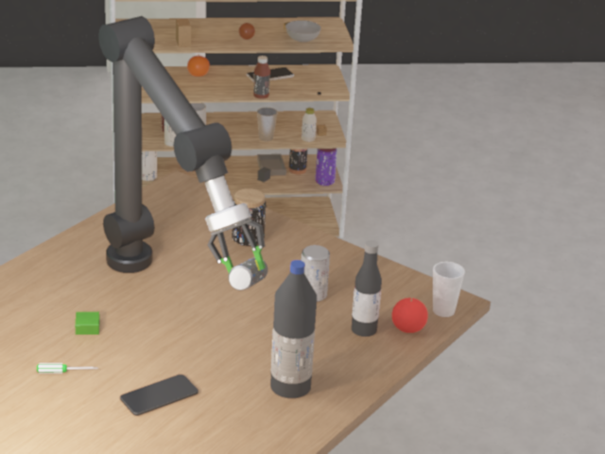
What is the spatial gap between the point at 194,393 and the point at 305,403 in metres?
0.236

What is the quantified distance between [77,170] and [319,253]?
2.305 meters

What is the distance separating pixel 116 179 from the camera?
10.292 feet

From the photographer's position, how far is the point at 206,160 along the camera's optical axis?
282.1cm

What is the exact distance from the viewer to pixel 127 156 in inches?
121.78

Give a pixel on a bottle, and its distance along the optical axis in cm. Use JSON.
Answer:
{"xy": [367, 293], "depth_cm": 300.0}

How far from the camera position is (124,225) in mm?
3175

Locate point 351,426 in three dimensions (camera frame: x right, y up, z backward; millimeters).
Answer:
(101, -414, -2797)

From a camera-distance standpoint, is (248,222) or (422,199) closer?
(248,222)

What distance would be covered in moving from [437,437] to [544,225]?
4.469 ft

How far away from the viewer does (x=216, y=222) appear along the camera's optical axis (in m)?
2.841

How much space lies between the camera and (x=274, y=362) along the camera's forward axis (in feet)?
9.284

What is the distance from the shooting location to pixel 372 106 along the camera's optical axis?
19.222 ft

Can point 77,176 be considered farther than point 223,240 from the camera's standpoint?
Yes

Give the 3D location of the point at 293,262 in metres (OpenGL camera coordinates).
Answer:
(-0.018, -0.072, -2.735)

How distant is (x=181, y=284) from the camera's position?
320.8 centimetres

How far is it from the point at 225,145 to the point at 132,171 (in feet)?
1.195

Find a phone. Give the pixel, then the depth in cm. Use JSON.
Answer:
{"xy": [159, 394], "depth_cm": 282.8}

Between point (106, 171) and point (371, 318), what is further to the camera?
point (106, 171)
